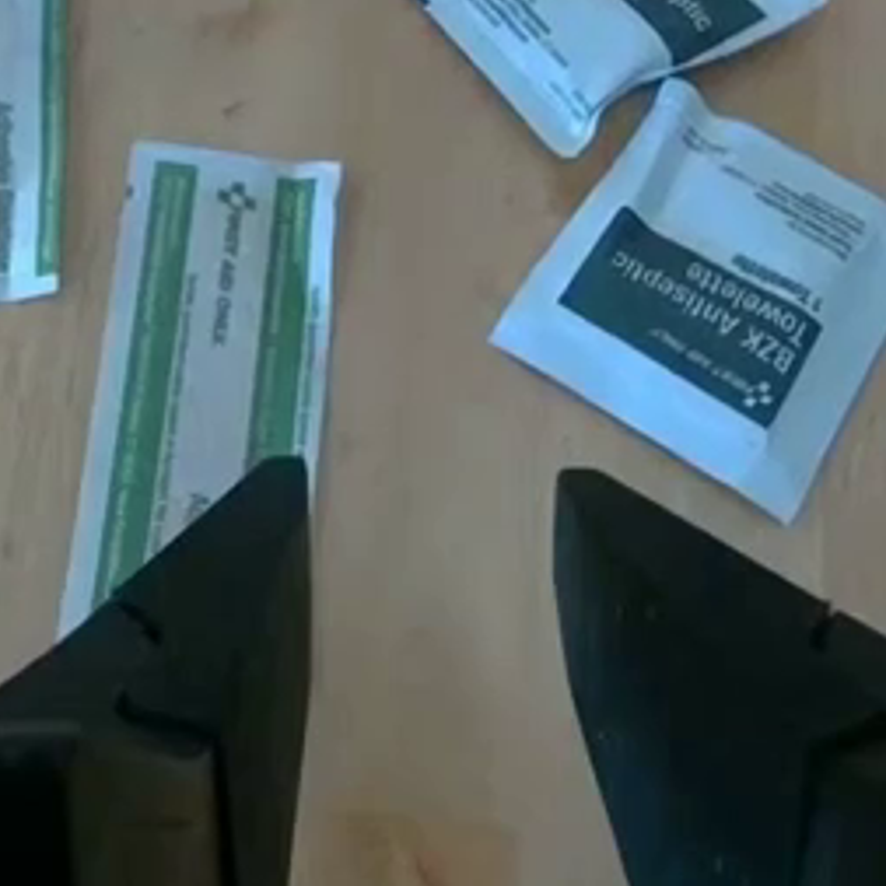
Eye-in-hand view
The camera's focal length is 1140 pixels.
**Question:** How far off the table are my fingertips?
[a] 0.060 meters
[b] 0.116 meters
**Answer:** [a] 0.060 meters

